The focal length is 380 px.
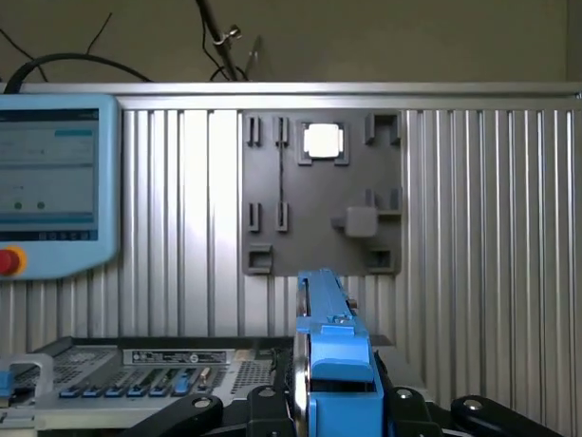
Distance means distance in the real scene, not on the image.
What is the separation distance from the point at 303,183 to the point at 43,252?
0.33 metres

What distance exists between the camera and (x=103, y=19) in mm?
1355

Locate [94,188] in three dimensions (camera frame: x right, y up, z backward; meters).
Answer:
(-0.241, 0.037, -0.458)

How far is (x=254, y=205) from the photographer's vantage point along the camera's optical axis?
0.47 meters

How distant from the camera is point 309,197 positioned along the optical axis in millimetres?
484

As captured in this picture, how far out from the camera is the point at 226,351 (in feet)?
1.53

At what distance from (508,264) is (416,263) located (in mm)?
124

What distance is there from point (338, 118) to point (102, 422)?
0.41 m

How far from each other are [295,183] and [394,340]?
24.4 centimetres

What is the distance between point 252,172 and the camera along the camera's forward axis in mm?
484

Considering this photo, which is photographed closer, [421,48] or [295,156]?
[295,156]

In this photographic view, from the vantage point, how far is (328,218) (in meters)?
0.48

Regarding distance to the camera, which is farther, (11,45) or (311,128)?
(11,45)

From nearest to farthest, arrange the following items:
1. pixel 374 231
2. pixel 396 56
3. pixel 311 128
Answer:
pixel 374 231, pixel 311 128, pixel 396 56

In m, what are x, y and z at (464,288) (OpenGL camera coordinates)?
(0.231, -0.093, -0.492)

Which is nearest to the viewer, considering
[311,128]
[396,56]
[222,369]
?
[222,369]

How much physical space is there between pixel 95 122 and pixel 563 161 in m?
0.61

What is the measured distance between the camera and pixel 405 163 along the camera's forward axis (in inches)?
19.49

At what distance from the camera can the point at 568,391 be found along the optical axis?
1.592 ft

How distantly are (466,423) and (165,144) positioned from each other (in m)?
0.48

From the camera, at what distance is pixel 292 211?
1.590ft

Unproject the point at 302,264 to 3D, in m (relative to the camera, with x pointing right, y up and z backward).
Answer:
(0.015, -0.060, -0.486)
